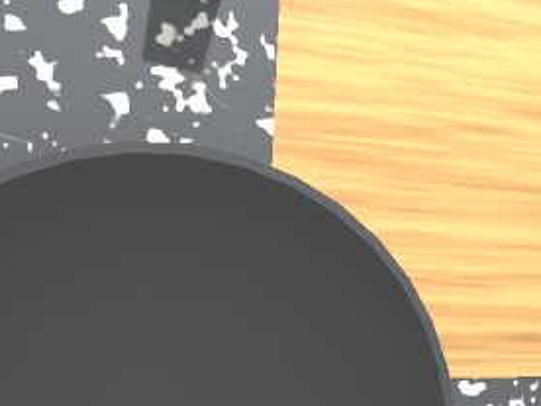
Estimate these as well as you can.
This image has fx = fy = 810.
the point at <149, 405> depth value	25.8 cm.
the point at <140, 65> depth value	26.8 cm.
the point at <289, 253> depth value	25.3 cm.
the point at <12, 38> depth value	26.0 cm.
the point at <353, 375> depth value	25.9 cm.
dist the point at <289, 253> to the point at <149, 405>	6.5 cm.
